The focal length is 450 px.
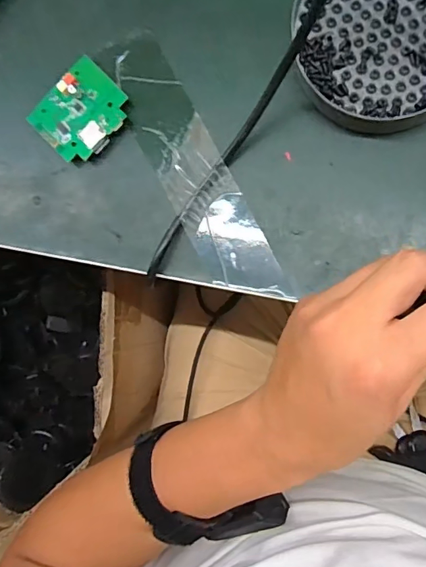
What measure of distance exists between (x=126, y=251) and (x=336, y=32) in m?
0.19

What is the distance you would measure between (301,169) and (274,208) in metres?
0.03

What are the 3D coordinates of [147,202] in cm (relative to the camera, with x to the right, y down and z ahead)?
(-4.4, -5.4, 32.5)

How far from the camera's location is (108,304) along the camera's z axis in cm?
43.1

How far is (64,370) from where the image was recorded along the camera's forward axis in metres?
0.80

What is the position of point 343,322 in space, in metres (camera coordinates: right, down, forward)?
(0.059, 0.018, 0.199)

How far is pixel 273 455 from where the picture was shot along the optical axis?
229 millimetres

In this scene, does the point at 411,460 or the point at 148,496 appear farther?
the point at 411,460

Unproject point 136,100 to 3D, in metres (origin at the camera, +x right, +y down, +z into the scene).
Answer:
(-0.050, -0.122, 0.329)

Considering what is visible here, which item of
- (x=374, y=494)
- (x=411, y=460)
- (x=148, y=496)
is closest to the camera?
(x=148, y=496)

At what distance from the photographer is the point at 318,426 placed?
21.1 cm

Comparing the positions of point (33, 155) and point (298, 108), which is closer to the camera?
point (298, 108)

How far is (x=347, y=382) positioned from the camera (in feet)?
0.63

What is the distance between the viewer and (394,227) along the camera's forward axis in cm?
28.6

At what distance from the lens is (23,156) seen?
34.4cm

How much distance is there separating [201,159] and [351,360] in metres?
0.18

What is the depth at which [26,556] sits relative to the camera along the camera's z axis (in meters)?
0.32

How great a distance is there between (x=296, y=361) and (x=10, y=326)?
2.351 feet

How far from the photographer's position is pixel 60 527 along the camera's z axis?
1.028 ft

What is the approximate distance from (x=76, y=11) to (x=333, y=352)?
1.000ft

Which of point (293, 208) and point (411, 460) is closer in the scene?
point (293, 208)

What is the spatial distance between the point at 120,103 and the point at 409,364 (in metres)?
0.26

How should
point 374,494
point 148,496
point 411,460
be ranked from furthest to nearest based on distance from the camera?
point 411,460 > point 374,494 > point 148,496
